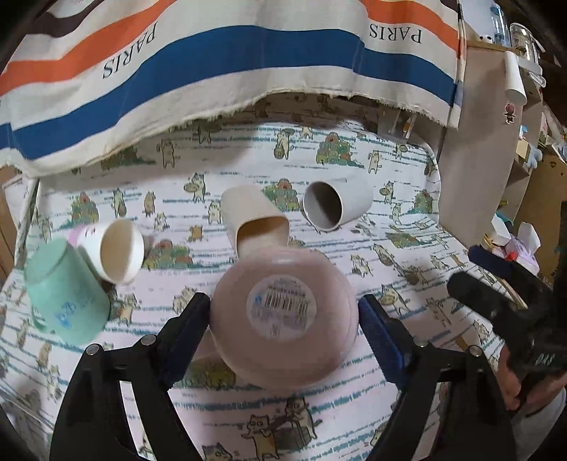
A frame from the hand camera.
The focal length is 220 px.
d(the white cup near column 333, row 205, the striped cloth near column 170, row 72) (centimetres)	33
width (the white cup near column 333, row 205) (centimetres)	7
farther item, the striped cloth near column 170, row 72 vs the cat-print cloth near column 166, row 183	cat-print cloth
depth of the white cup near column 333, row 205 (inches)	15
